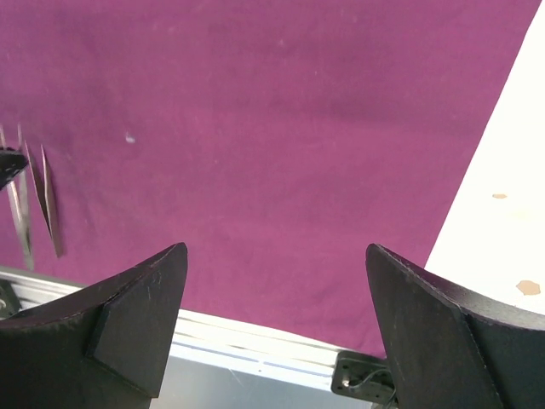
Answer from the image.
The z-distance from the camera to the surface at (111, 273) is 0.361 m.
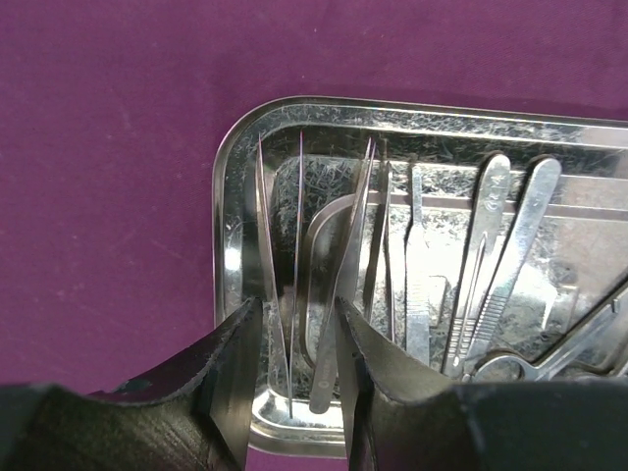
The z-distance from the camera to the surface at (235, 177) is 0.148 m.
